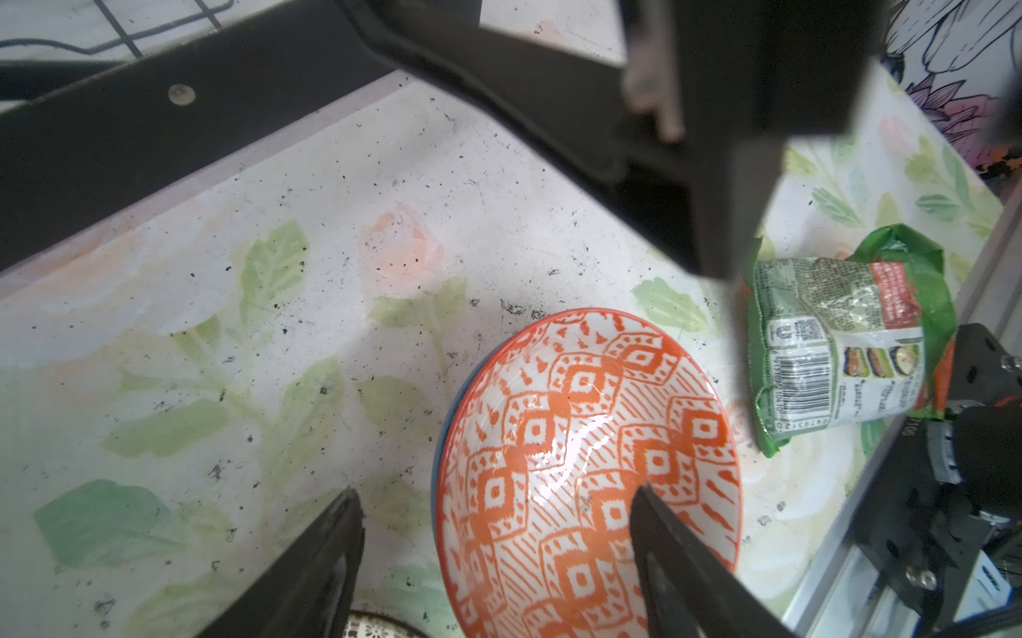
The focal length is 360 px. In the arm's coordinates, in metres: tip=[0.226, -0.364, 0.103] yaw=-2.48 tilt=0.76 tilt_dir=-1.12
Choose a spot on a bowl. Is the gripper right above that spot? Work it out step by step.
Bowl: pixel (587, 410)
Where the gripper would land: (470, 481)
Offset right in the picture ≈ 0.057 m
Offset up in the picture ≈ 0.025 m
Picture right, in the arm's axes = (cos(yaw), sin(yaw)) = (cos(-2.48), sin(-2.48)) = (-0.789, -0.614)
Picture up, in the arm's axes = (-sin(yaw), cos(yaw)) = (0.614, -0.789)
Move = offset right × picture right + offset up × picture up = 0.057 × (-0.789, -0.614) + 0.025 × (0.614, -0.789) = (-0.030, -0.055) m
Target = tip + move = (0.226, -0.364) + (-0.030, -0.055) = (0.196, -0.419) m
Length of the move = √((-0.030)² + (-0.055)²) = 0.063 m
Lined up (within 0.02 m)? 0.063 ≥ 0.02, so no
